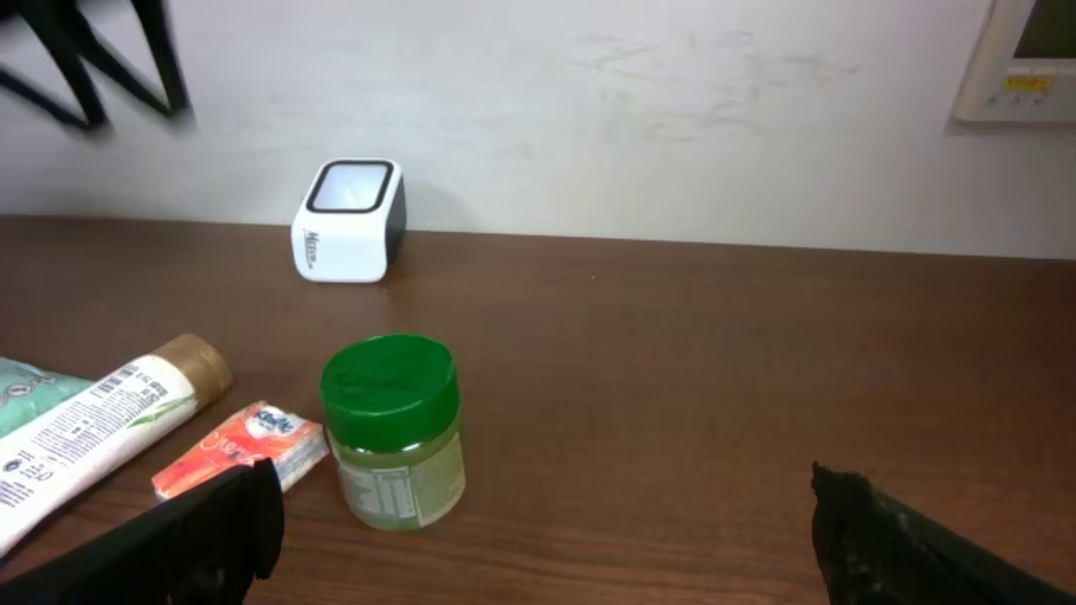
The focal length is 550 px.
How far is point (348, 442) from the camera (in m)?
0.25
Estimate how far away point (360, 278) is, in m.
0.53
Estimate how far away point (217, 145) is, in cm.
62.8
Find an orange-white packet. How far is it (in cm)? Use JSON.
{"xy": [263, 431], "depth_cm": 31.3}
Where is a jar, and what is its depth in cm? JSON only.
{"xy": [390, 389], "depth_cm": 25.7}
